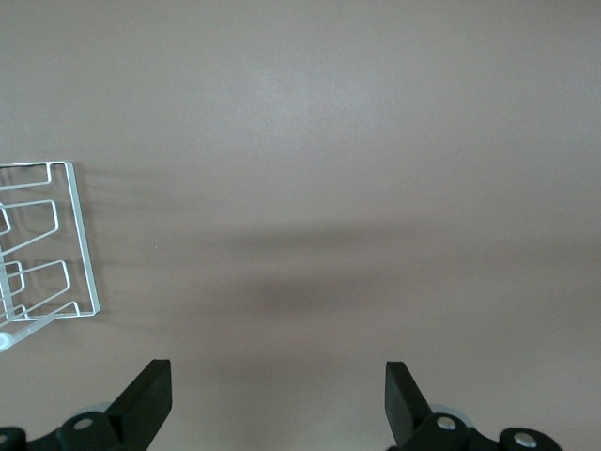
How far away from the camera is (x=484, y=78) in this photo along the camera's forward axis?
47.7cm

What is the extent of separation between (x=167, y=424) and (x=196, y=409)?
0.057m

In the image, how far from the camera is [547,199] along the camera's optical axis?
19.98 inches

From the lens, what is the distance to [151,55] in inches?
18.71

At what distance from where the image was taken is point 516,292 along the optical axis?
535 millimetres

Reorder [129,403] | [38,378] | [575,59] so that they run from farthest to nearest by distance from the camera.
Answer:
1. [38,378]
2. [575,59]
3. [129,403]

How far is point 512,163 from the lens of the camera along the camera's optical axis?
49.8cm

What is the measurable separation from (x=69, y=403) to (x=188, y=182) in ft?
1.350

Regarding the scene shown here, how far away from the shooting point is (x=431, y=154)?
1.631 ft

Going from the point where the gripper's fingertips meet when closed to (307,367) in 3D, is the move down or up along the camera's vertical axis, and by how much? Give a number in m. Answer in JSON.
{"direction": "down", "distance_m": 0.152}

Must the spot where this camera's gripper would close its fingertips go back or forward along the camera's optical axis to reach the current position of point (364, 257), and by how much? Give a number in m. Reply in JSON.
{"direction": "forward", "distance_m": 0.362}

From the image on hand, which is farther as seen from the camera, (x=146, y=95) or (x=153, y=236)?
(x=153, y=236)

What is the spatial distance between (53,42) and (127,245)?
0.927 feet

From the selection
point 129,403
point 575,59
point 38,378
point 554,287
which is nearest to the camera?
point 129,403

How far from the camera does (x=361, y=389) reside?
1.866ft

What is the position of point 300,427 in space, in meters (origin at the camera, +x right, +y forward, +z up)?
(-0.006, 0.583, -0.320)

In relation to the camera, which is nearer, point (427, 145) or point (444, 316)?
point (427, 145)

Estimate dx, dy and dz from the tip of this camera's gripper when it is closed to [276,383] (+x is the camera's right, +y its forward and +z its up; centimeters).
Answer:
(-3.2, 40.4, -17.9)

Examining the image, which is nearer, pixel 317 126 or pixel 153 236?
pixel 317 126

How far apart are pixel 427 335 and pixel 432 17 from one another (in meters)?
0.442

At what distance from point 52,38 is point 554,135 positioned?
68.1 centimetres

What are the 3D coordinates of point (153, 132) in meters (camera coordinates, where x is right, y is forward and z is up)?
(-0.205, 0.495, 0.132)

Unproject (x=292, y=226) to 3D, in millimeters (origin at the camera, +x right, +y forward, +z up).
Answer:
(-16, 519, 4)

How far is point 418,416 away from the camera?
0.113m

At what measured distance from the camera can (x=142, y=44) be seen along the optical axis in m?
0.473

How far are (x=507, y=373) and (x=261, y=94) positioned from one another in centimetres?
55.5

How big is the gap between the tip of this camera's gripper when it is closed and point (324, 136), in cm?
38.1
